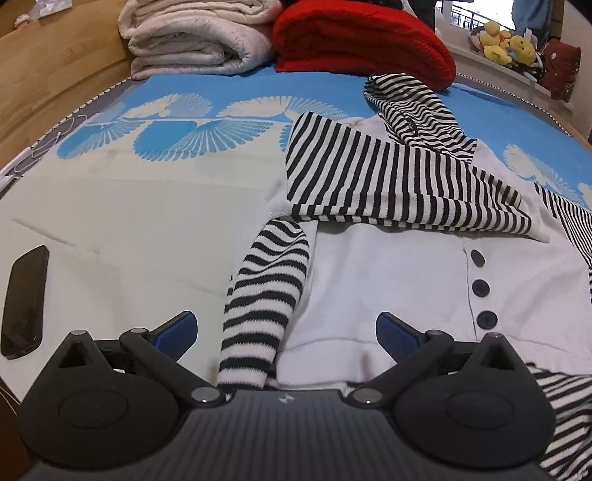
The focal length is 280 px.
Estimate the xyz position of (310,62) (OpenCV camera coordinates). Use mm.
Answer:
(72, -597, 737)

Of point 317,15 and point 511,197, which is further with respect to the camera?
point 317,15

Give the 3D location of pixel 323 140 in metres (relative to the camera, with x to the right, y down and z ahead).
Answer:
(0.052, -0.158, 0.379)

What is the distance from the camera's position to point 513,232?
26.9 centimetres

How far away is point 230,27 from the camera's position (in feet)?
2.142

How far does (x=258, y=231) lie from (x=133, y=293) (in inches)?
5.69

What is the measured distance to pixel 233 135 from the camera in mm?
454

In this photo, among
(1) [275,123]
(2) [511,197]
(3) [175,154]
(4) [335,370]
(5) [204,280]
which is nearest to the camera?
(4) [335,370]

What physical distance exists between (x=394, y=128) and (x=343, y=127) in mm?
139

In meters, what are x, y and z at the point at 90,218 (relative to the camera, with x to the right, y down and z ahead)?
(-0.286, -0.044, 0.324)

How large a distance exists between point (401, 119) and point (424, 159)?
0.152m

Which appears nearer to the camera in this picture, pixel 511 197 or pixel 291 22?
pixel 511 197

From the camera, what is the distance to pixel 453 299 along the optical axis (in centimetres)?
22.2

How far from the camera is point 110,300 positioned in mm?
240

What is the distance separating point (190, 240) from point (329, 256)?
151 mm

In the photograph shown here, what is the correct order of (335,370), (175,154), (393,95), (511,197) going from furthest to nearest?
1. (393,95)
2. (175,154)
3. (511,197)
4. (335,370)

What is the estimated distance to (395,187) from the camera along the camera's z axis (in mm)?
321

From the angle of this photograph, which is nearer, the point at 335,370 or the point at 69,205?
the point at 335,370

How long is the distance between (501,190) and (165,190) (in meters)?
0.498

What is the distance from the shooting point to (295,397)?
0.198ft

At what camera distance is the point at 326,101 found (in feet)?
1.877

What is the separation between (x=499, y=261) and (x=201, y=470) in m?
0.336

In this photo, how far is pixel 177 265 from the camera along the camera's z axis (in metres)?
0.270
